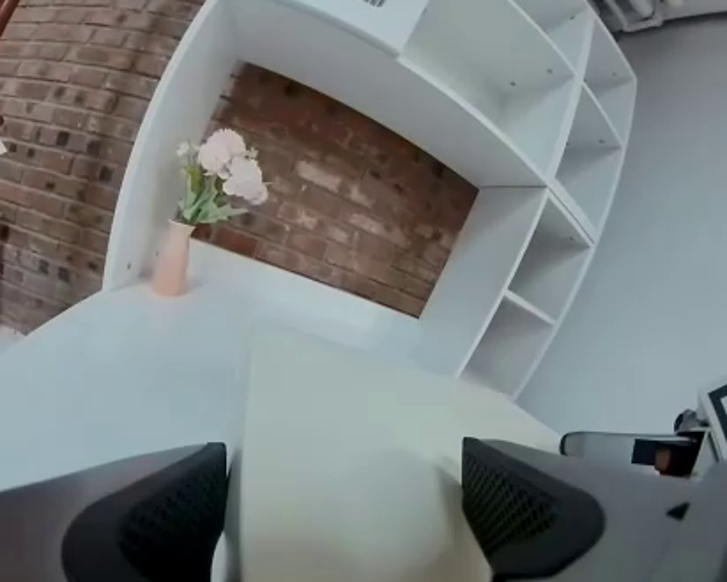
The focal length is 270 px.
(1) For the spot at pixel (559,503) and the spot at pixel (262,80), which is farther from the camera? Answer in a sentence.
Solution: I'd go with the spot at pixel (262,80).
(2) need distance the spot at pixel (559,503) to the spot at pixel (191,177)
Answer in a sentence.
Solution: That's roughly 48.4 cm.
(3) what is distance between the spot at pixel (430,289) and the spot at pixel (577,319)
Tell me briefly.
Solution: Looks like 61.9 cm.
